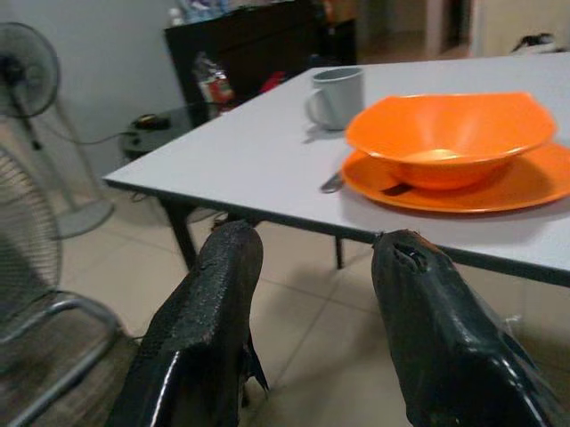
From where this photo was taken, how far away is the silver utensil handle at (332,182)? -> approximately 433 mm
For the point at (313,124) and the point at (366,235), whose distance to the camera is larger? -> the point at (313,124)
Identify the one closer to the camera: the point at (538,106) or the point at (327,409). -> the point at (538,106)
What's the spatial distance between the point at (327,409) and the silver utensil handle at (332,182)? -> approximately 647 mm
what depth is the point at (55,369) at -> approximately 580 mm
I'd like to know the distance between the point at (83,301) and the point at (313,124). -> approximately 549 mm
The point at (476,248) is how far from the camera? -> approximately 301 mm
